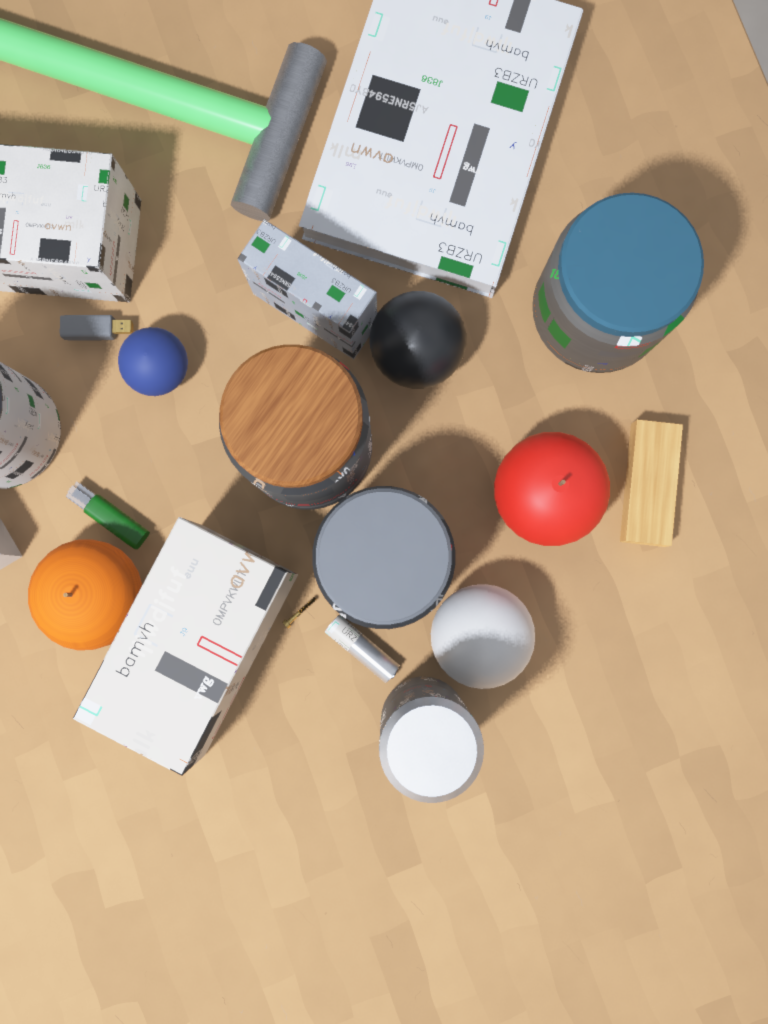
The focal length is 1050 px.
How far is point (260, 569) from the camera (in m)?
0.594
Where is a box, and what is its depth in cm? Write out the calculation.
Position in the image: (185, 646)
Opposite edges: (132, 748), (239, 544)
Apparent size = sqrt((239 - 132)**2 + (748 - 544)**2) = 230 px
Actual size ~ 12.9 cm
Depth = focal length * actual size / apparent size = 1050 * 12.9 / 230 = 58.9 cm
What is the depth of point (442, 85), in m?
0.664
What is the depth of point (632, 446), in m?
0.661
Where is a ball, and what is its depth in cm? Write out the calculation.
Position in the image: (152, 361)
Opposite edges: (118, 361), (187, 361)
Apparent size = 187 - 118 = 69 px
Actual size ~ 4.1 cm
Depth = focal length * actual size / apparent size = 1050 * 4.1 / 69 = 62.4 cm
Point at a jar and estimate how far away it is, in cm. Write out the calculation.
Position in the image: (383, 557)
Opposite edges: (312, 557), (455, 557)
Apparent size = 455 - 312 = 143 px
Actual size ~ 7.8 cm
Depth = focal length * actual size / apparent size = 1050 * 7.8 / 143 = 57.3 cm
